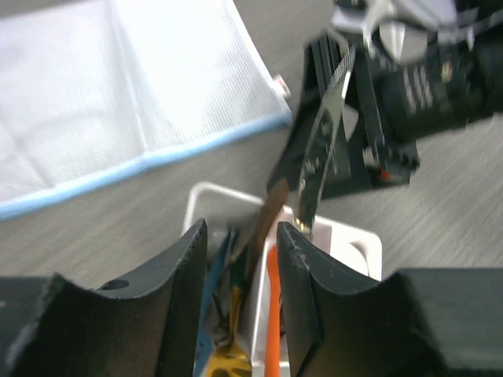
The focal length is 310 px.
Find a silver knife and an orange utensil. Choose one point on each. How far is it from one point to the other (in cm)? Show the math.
Silver knife: at (318, 152), depth ~ 20.3 cm
Orange utensil: at (275, 301), depth ~ 18.2 cm
Offset in the image plane ~ 9.6 cm
Depth offset = 20.3 - 18.2 = 2.1 cm
Straight-line distance = sqrt(offset in the image plane**2 + depth offset**2) = sqrt(9.6**2 + 2.1**2) = 9.8 cm
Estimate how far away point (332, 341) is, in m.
0.061
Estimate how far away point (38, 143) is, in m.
0.312
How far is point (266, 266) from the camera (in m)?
0.189
